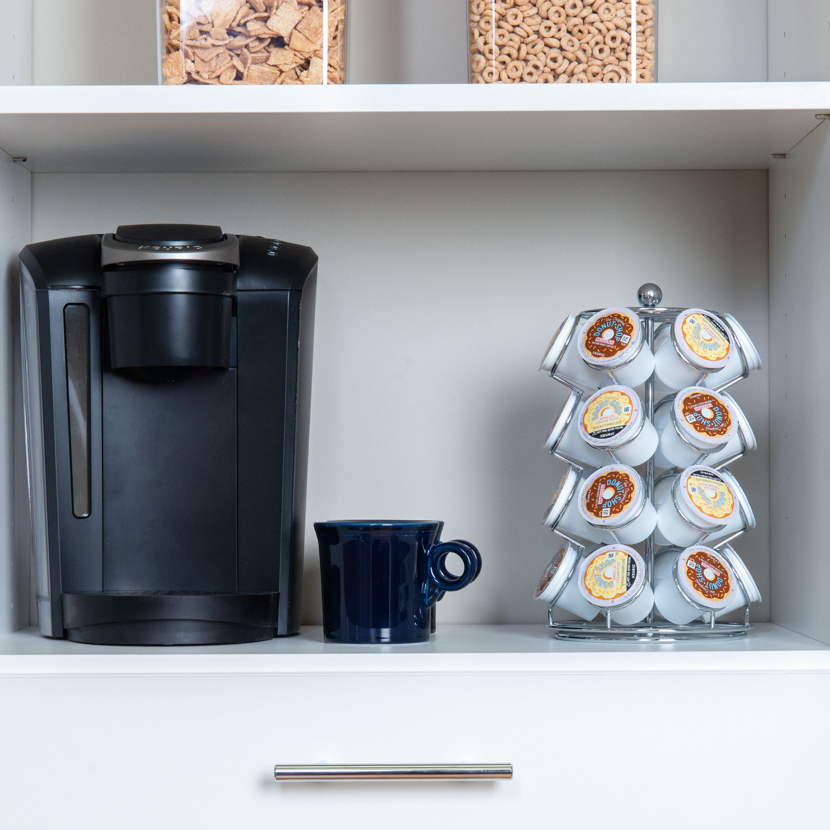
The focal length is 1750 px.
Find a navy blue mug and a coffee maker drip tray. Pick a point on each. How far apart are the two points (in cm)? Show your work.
Navy blue mug: pixel (388, 578), depth ≈ 128.3 cm
Coffee maker drip tray: pixel (170, 618), depth ≈ 127.6 cm
Gap in the image plane ≈ 16.2 cm
Depth gap = 128.3 - 127.6 = 0.7 cm
Straight-line distance = sqrt(gap in the image plane^2 + depth gap^2) = sqrt(16.2^2 + 0.7^2) = 16.2 cm
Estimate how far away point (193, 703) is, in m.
1.194
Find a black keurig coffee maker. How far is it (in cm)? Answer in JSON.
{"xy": [167, 431], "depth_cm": 129.9}
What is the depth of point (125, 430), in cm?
130.0
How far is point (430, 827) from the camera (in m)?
1.198
